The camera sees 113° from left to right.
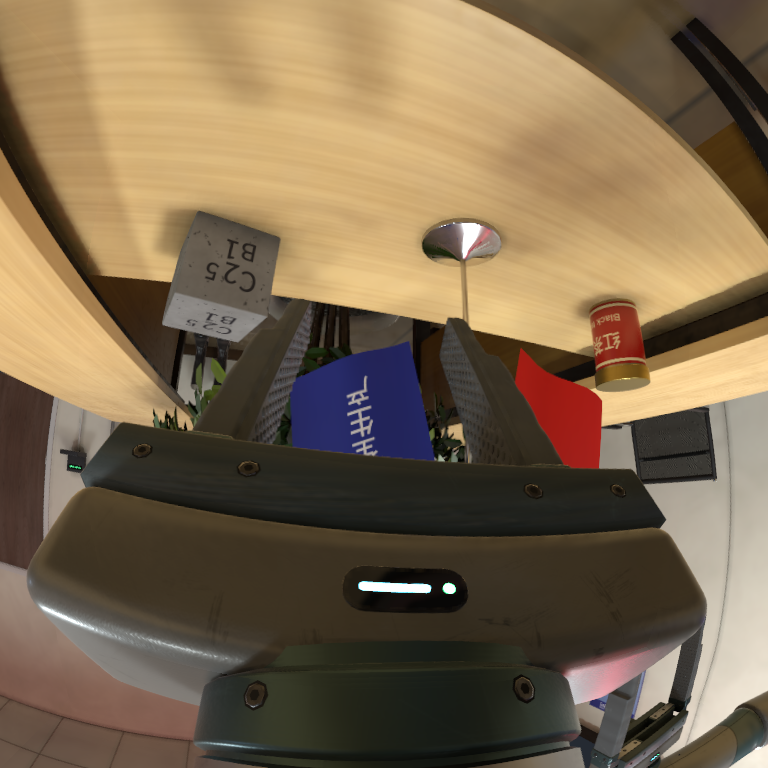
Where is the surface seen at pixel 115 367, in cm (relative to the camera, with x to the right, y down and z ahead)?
(-53.1, -3.3, 64.3)

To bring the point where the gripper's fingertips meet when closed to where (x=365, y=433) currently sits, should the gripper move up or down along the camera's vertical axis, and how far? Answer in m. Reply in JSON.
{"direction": "down", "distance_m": 0.072}

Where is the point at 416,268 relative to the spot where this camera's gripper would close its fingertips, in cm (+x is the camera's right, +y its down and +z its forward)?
(4.4, -11.4, 26.1)

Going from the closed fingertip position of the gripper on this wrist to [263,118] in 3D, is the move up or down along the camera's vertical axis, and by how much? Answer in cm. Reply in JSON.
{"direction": "up", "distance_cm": 17.4}

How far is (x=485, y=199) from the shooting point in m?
0.332

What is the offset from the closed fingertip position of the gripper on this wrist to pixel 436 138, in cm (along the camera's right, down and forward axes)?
(4.5, -16.4, 5.7)

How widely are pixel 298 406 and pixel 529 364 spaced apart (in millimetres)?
235

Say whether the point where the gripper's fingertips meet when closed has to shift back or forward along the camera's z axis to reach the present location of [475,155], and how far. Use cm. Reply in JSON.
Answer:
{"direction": "forward", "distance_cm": 7.1}

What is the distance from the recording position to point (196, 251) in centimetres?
33.9

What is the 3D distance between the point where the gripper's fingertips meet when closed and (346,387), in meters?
0.140

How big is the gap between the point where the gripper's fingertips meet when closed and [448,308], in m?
0.394

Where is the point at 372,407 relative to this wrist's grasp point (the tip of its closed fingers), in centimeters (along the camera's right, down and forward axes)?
(-0.7, 5.0, 13.6)

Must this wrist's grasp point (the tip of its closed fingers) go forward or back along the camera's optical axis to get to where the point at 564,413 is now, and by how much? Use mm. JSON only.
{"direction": "forward", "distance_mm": 174}

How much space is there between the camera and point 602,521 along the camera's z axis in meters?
0.069

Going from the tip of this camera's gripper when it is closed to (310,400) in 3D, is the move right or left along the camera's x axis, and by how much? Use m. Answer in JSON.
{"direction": "left", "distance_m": 0.062}

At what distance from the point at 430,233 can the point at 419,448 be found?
8.62 inches

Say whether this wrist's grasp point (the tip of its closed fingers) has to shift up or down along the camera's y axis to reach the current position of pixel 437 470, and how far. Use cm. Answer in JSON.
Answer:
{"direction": "down", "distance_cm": 4.8}

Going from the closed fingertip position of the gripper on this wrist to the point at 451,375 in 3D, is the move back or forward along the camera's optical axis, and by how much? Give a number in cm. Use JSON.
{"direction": "back", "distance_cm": 2.4}

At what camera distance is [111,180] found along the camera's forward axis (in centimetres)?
28.0
